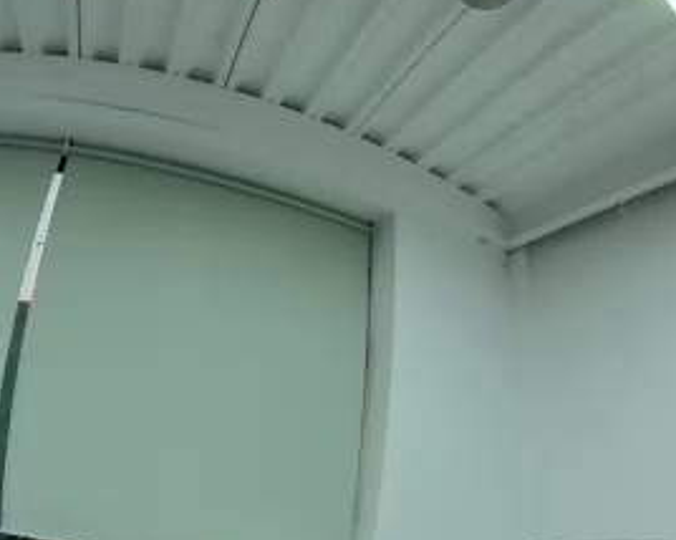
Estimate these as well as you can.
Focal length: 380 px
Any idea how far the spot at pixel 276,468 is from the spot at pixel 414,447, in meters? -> 0.68
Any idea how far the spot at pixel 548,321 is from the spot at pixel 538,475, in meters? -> 0.88
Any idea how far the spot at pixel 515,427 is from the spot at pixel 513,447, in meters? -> 0.12
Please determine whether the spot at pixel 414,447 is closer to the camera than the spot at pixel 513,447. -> yes
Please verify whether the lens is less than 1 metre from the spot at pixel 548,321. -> no
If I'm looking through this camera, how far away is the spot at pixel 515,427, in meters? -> 2.19
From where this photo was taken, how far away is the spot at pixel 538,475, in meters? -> 1.94
